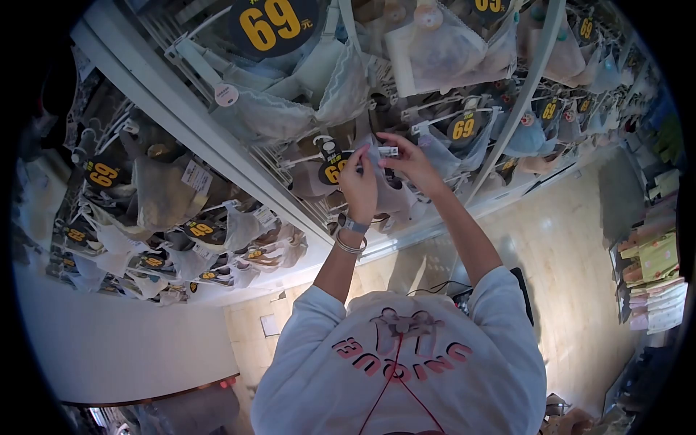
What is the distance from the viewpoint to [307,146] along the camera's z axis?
50.2 cm

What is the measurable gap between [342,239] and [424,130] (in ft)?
0.945

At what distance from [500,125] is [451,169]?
302 mm

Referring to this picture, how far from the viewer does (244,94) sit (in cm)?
23.9

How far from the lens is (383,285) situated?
1475 mm

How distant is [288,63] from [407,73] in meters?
0.206

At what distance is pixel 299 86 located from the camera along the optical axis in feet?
1.029

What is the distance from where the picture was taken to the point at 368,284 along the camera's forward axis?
1.472m

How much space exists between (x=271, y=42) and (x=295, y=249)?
762 mm

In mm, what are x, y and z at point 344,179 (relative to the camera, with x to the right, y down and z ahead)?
(-15, -82, 392)

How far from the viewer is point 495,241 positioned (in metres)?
1.403

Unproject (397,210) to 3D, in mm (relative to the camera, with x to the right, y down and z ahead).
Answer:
(110, -36, 535)

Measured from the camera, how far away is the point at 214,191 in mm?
1288

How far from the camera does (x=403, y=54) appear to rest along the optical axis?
26.3 centimetres

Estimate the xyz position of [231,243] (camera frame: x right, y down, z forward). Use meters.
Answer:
(-0.332, 0.050, 0.547)

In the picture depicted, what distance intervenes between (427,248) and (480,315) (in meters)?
1.188

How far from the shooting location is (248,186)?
410 millimetres

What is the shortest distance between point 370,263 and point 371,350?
122.5 cm
